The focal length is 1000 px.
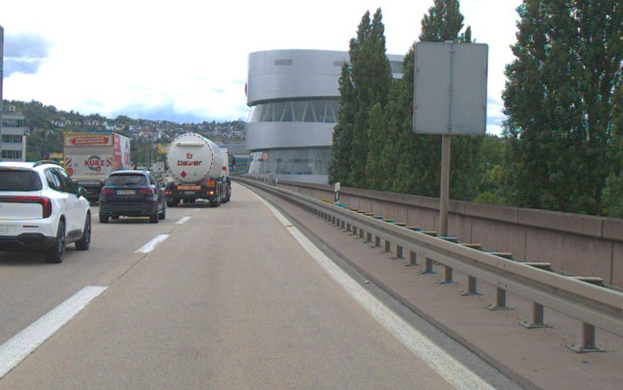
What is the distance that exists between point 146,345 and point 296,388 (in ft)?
7.17

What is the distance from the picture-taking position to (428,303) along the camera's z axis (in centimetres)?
1197

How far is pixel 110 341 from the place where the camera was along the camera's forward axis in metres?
9.03

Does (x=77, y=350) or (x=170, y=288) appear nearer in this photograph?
(x=77, y=350)

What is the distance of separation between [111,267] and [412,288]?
17.8 feet

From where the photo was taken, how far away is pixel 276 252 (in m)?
19.8

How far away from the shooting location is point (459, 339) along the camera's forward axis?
32.4 feet

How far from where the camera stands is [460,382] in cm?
780

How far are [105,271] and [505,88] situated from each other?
110 feet

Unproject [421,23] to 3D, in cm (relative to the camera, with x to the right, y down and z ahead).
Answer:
(822, -1228, 7547)

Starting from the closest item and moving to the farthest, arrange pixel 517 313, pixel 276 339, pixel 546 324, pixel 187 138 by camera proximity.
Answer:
pixel 276 339 → pixel 546 324 → pixel 517 313 → pixel 187 138

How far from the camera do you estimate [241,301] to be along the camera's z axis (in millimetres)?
12208

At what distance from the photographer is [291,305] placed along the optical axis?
12.1 meters

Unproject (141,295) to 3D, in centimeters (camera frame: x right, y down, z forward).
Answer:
(-217, 123, 1264)

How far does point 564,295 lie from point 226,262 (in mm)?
9569

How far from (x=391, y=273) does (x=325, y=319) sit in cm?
450

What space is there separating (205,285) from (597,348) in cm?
657

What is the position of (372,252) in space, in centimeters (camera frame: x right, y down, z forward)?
(115, 104, 1914)

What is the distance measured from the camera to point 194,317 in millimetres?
10761

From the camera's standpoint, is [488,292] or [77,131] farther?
[77,131]

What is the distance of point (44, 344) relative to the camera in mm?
8810

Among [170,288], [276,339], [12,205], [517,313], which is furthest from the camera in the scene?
[12,205]

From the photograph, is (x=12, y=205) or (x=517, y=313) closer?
(x=517, y=313)
